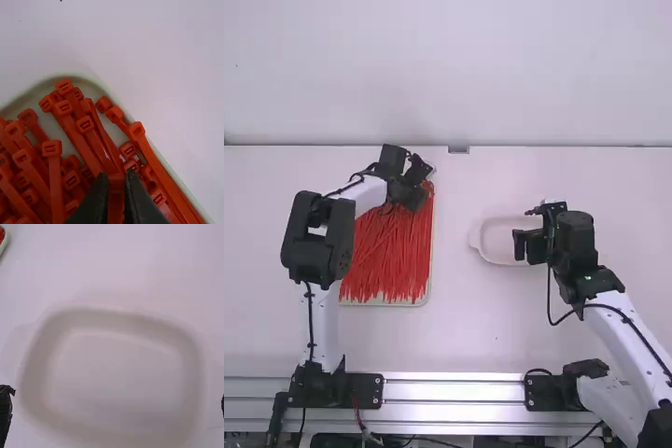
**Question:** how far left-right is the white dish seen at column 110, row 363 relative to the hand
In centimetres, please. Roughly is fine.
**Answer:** left: 1

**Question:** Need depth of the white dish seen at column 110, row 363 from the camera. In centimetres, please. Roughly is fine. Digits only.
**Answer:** 26

